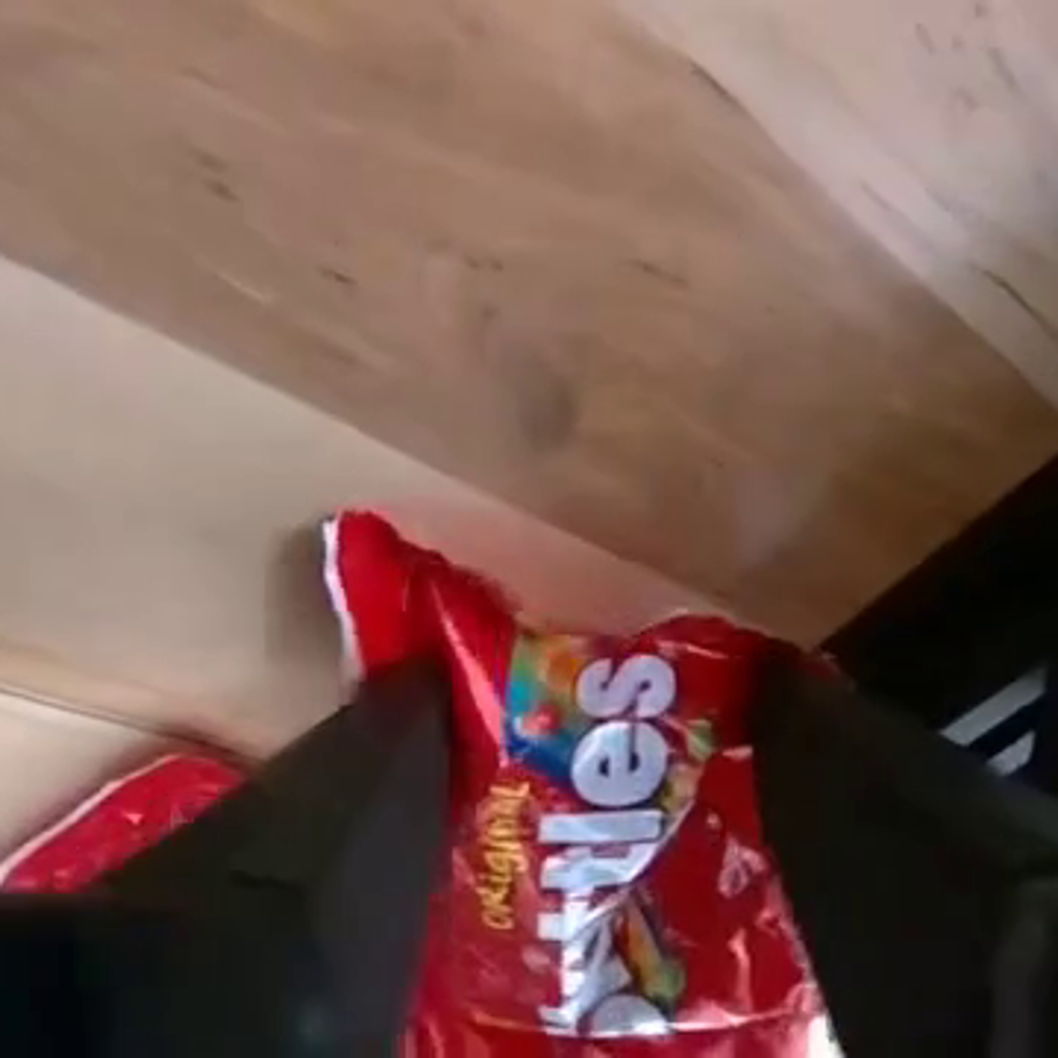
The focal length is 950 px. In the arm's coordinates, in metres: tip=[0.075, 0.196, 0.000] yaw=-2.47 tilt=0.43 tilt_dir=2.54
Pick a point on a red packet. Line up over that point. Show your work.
Red packet: pixel (586, 794)
Going straight down, the gripper lands at: (610, 690)
Error right in the image ≈ -0.005 m
Error up in the image ≈ -0.006 m
Image right, in the arm's axes = (cos(yaw), sin(yaw)) = (cos(-2.47), sin(-2.47)) = (-0.783, -0.622)
Image up, in the arm's axes = (-sin(yaw), cos(yaw)) = (0.622, -0.783)
Move = error right × image right + error up × image up = -0.005 × (-0.783, -0.622) + (-0.006) × (0.622, -0.783) = (0.000, 0.008) m
Goal = tip + move = (0.075, 0.196) + (0.000, 0.008) = (0.075, 0.204) m
Length of the move = √(0.000² + 0.008²) = 0.008 m
Already lined up (within 0.02 m)? 0.008 < 0.02, so yes
